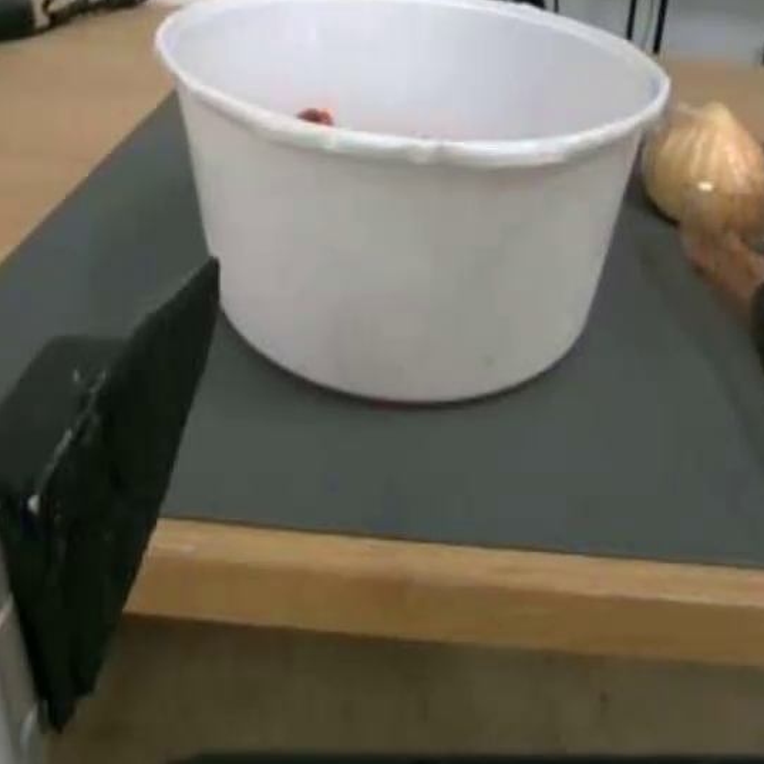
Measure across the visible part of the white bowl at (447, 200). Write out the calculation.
Actual size ~ 17.2 cm
Edges: (193, 168), (614, 221)
Size in the image = sqrt((614 - 193)**2 + (221 - 168)**2) = 424 px
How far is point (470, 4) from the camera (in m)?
0.42
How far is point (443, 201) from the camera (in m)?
0.24
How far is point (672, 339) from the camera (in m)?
0.34
